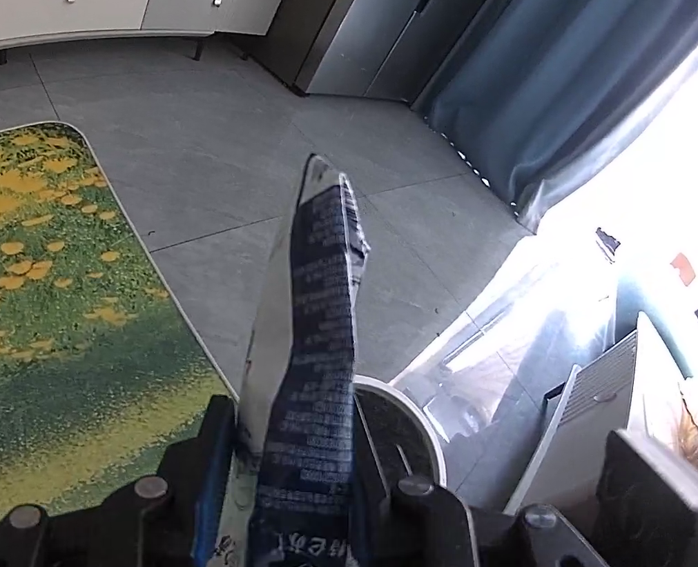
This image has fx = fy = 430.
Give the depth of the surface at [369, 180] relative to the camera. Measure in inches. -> The depth is 57 inches.
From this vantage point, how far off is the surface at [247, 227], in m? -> The depth is 1.00 metres.
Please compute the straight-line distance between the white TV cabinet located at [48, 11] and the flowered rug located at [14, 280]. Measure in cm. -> Approximately 123 centimetres.
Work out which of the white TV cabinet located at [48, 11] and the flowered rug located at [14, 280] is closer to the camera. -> The flowered rug, I think.
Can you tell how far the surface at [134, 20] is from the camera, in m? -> About 1.09 metres from the camera.
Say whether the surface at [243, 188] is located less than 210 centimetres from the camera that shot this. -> yes
